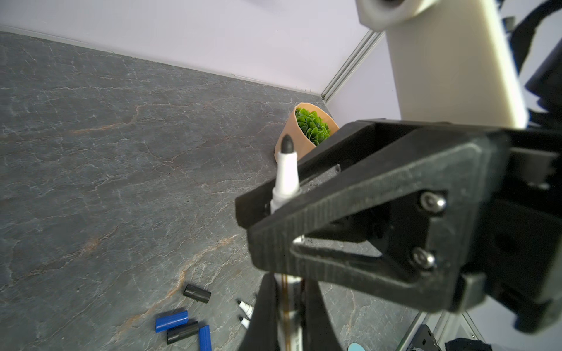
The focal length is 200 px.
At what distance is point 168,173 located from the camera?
1.101 ft

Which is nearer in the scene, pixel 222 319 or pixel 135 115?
pixel 222 319

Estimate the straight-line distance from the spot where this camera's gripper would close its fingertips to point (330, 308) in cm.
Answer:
33.7

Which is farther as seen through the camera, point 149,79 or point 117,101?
point 149,79

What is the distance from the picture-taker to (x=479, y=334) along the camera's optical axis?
1.819 ft

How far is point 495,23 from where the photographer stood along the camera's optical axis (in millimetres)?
70

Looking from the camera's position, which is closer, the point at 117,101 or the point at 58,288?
the point at 58,288

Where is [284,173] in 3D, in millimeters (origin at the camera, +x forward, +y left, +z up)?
(76, 0, 0)

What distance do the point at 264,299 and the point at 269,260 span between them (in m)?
0.01

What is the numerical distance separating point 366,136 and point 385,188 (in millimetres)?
46

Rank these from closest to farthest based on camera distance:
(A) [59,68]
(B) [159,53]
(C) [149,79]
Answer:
(A) [59,68] → (C) [149,79] → (B) [159,53]

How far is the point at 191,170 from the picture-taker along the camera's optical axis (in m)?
0.36

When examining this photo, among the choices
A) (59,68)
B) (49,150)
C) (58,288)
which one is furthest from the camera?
(59,68)

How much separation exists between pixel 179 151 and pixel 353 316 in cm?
44.1

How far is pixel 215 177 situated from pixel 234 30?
14.22 inches

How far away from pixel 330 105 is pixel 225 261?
74.0 cm

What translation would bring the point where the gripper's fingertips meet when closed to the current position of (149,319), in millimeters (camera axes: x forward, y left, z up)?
(144, 163, -115)

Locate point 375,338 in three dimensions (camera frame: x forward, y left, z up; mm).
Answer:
(381, -175, -300)

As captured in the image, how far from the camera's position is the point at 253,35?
1.726 ft

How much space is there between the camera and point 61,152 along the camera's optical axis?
0.901 feet

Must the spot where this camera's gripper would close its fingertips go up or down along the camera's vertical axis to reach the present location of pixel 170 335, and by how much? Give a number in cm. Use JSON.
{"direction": "down", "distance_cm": 12.8}

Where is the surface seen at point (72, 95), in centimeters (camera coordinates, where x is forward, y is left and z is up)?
(31.9, 34.4, 11.7)

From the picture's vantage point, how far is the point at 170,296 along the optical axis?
25.9 centimetres

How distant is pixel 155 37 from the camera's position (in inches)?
17.05

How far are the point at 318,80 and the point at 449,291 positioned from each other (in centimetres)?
79.6

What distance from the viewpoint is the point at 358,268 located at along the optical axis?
0.248ft

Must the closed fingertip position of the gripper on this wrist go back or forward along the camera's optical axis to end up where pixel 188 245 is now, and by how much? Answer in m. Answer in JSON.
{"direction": "forward", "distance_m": 0.203}
